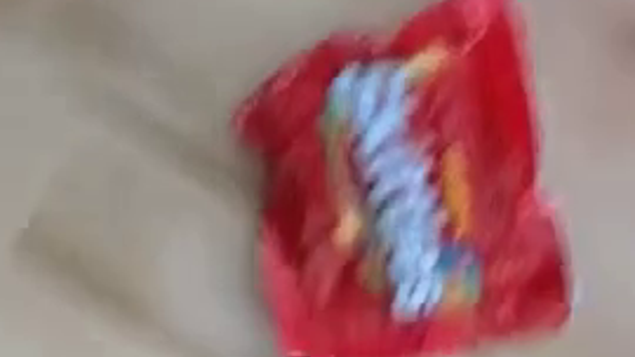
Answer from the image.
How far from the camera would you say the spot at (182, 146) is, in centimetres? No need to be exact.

19 centimetres.

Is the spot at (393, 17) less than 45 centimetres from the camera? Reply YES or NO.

YES.

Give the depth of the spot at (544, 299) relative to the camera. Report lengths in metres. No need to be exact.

0.19 metres.

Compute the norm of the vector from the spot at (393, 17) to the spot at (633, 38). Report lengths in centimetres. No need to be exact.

5 centimetres.

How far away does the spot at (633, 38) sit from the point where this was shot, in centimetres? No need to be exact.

19 centimetres.

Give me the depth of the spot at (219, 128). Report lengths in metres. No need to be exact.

0.19 metres.

